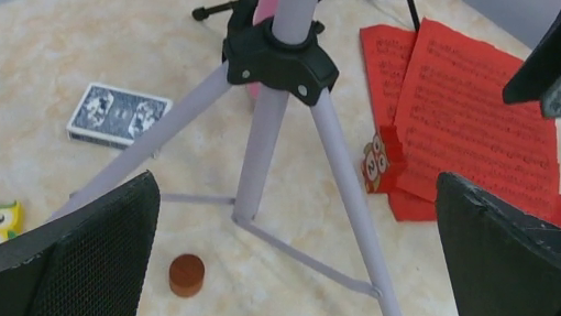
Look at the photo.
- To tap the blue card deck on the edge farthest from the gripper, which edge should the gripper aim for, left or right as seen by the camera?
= left
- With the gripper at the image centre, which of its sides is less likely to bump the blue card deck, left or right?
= right
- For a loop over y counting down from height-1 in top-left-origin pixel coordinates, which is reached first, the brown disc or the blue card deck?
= the brown disc
